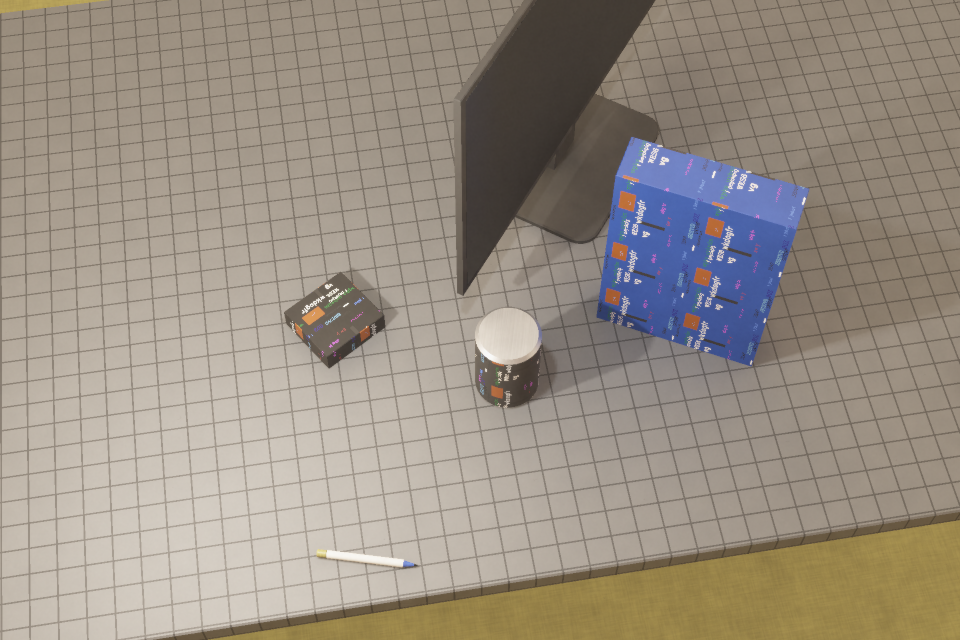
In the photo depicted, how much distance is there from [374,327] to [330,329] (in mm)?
52

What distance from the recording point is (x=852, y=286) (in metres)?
1.785

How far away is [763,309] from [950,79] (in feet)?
1.796

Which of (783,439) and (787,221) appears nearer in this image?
(787,221)

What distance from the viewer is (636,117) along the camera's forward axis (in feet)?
6.248

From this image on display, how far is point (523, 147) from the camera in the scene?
165.2 cm

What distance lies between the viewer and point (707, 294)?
5.367ft

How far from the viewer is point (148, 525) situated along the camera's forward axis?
162.3 centimetres

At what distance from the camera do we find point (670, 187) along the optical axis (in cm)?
150.9

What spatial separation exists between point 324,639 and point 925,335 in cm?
105.9

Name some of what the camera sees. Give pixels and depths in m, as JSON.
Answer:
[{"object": "box", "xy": [335, 319], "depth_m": 1.725}, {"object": "pen", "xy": [363, 558], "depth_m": 1.595}]

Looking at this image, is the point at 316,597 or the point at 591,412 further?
the point at 591,412

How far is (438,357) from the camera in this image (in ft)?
5.684

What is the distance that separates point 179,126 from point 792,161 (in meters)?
0.788

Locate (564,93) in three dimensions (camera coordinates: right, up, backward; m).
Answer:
(0.098, 0.263, -1.711)

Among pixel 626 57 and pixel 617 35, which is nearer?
pixel 617 35

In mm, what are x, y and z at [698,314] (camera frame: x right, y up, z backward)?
(248, 6, -1676)

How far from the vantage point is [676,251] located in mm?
1590
